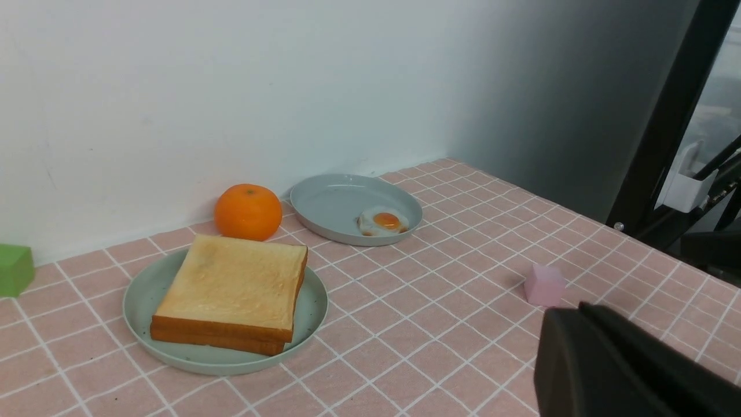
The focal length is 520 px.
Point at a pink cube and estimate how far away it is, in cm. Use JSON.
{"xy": [544, 281], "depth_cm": 63.4}
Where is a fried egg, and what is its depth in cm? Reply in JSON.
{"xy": [382, 222], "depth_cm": 76.7}
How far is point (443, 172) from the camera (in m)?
1.041
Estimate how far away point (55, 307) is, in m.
0.502
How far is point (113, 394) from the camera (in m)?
0.423
